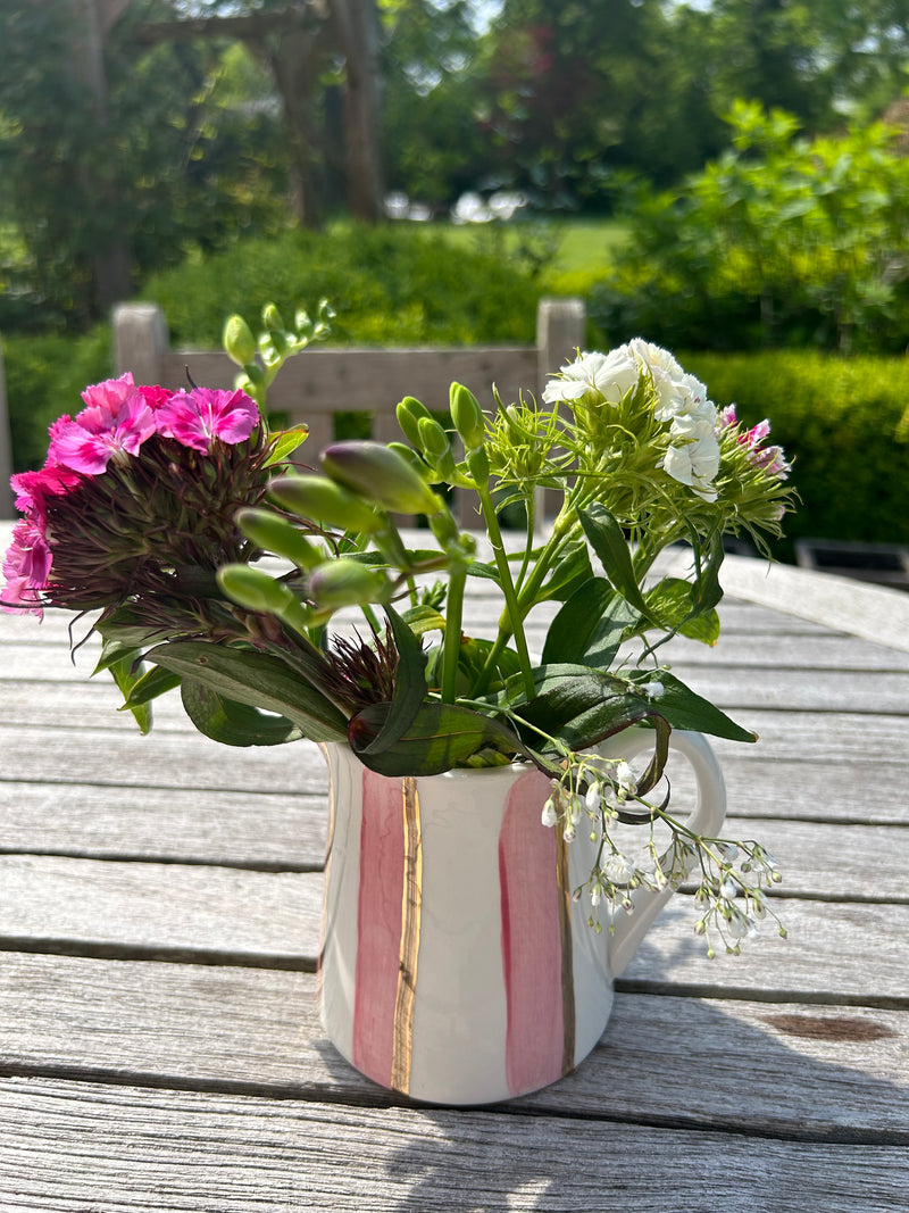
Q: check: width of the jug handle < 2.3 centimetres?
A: no
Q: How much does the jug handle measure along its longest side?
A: 7.6 centimetres
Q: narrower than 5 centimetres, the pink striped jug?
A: no
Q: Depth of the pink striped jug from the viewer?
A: 50.4 centimetres
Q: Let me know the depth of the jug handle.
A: 52.5 centimetres
